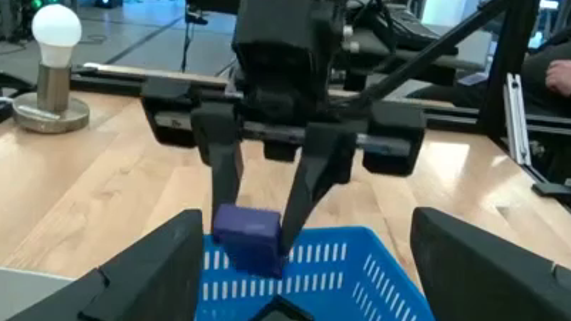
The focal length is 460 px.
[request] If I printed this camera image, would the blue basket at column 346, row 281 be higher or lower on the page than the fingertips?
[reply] lower
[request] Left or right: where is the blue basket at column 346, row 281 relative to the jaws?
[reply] right
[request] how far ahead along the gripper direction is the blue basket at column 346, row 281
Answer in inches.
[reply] 8.0 in
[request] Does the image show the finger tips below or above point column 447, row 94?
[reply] below
